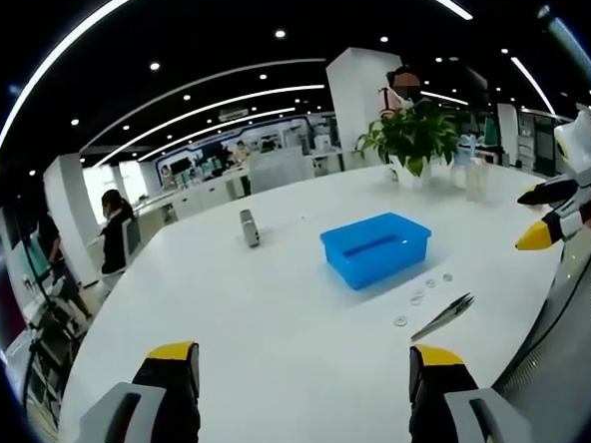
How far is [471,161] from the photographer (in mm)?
465

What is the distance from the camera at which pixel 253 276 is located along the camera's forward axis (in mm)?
400

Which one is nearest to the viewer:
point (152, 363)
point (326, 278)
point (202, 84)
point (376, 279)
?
point (152, 363)

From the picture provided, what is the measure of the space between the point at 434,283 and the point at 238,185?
3.121m

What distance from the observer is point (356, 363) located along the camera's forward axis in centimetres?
18.8

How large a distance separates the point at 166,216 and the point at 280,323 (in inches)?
152.83

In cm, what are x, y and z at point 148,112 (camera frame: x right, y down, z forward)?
(-299.7, -231.2, 309.0)

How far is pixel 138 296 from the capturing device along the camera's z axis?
41.0 cm

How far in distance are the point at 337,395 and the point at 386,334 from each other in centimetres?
9.8

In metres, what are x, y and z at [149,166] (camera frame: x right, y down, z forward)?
(-4.403, -1.784, 5.097)

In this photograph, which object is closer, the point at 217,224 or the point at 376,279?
the point at 376,279

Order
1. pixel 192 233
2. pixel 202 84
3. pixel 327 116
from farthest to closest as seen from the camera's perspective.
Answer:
pixel 327 116
pixel 202 84
pixel 192 233

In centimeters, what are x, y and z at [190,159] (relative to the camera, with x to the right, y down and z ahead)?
(-274.9, -168.3, 486.8)

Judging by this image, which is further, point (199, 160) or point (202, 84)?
point (199, 160)

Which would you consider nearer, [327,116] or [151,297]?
[151,297]

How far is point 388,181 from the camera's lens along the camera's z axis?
0.845 metres

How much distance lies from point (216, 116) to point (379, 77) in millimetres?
4188

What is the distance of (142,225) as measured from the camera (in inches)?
113.89

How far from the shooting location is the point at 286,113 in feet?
16.371

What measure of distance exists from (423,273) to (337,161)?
3.956 meters

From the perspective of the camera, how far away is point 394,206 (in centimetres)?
57.7

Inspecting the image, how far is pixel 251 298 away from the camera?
0.337 metres

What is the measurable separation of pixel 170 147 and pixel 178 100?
1.971 m
